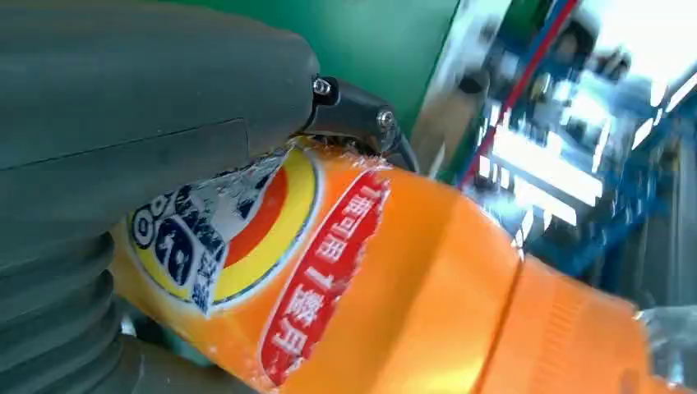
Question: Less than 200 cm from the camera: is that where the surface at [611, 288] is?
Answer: Nope.

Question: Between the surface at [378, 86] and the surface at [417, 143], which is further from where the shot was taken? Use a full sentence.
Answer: Of the surface at [417, 143] and the surface at [378, 86], the one with the larger depth is the surface at [417, 143].

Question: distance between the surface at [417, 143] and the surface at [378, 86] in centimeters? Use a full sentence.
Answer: Going straight from the surface at [417, 143] to the surface at [378, 86] covers 36.1 cm.

